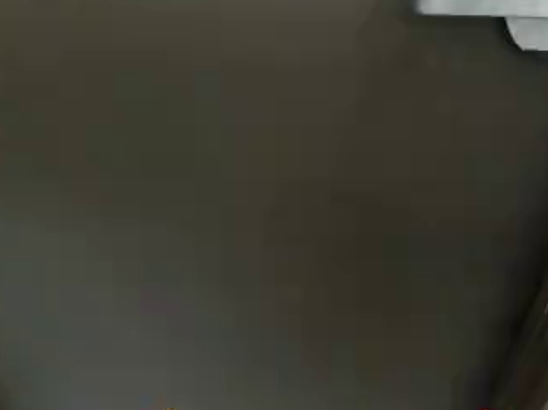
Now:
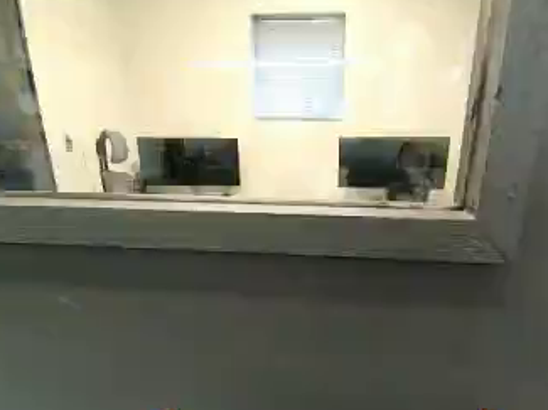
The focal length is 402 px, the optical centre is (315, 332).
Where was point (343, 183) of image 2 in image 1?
out of view
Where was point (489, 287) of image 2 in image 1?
out of view
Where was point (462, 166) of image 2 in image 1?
out of view
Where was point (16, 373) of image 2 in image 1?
out of view
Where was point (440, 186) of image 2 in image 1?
out of view
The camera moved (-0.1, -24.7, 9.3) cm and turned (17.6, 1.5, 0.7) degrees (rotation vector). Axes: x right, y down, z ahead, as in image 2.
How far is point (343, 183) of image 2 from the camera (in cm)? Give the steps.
Match in image 1: out of view, so can't triangulate
Estimated depth ≈ 20.1 cm
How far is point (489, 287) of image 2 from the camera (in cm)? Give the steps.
Match in image 1: out of view, so can't triangulate
Estimated depth ≈ 19.8 cm
